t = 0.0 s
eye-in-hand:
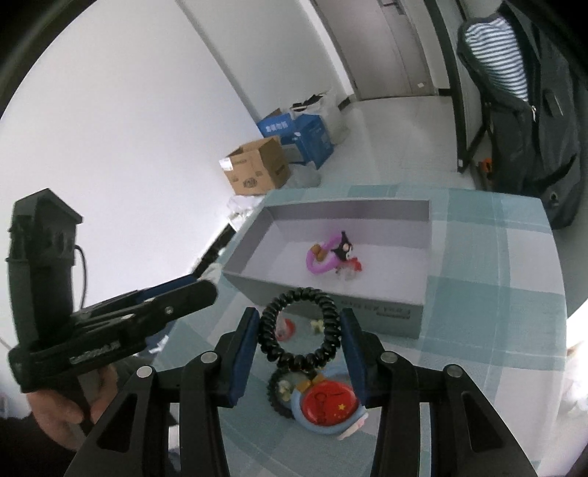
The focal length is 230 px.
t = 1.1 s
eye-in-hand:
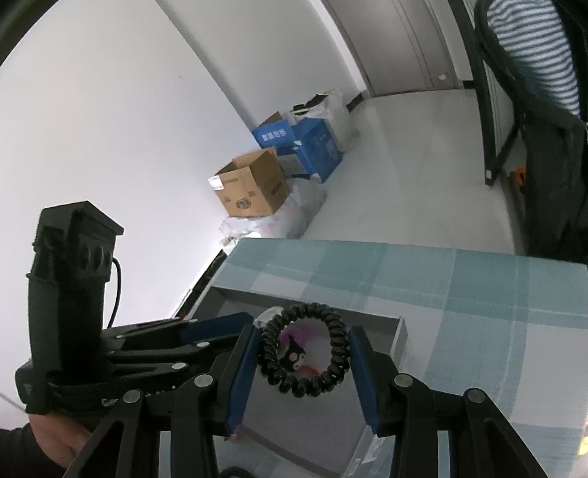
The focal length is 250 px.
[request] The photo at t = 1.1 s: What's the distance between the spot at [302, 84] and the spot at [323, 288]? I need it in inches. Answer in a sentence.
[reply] Measured in 3D, the distance from the spot at [302, 84] to the spot at [323, 288] is 65.3 inches.
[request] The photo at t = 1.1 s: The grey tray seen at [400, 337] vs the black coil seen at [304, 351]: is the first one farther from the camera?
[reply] No.
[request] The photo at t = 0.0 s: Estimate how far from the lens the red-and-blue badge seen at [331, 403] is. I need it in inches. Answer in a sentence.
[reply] The red-and-blue badge seen at [331, 403] lies at roughly 5.5 inches from the camera.
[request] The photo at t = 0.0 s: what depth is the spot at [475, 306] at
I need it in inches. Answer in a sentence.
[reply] The spot at [475, 306] sits 5.7 inches from the camera.
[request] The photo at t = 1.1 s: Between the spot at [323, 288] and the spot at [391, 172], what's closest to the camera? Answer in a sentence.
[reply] Comparing the spot at [323, 288] and the spot at [391, 172], the smaller distance from the camera belongs to the spot at [323, 288].
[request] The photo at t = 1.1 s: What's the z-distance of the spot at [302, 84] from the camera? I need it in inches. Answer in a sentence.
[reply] Relative to the camera, the spot at [302, 84] sits at a depth of 58.4 inches.
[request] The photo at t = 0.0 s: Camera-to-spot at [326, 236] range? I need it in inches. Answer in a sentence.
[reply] The camera sees the spot at [326, 236] at a depth of 10.1 inches.
